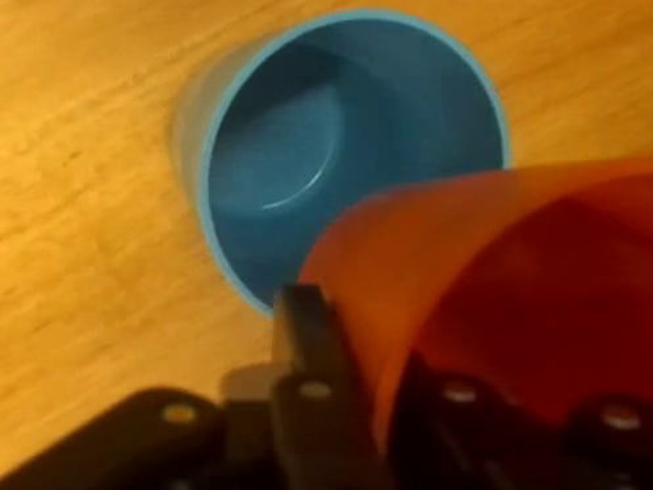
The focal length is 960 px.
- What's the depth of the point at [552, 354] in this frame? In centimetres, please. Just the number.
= 21.5
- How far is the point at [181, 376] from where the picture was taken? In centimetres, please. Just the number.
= 32.0
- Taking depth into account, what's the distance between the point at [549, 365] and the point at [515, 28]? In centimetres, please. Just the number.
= 15.1
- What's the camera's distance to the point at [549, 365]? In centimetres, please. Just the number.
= 21.4
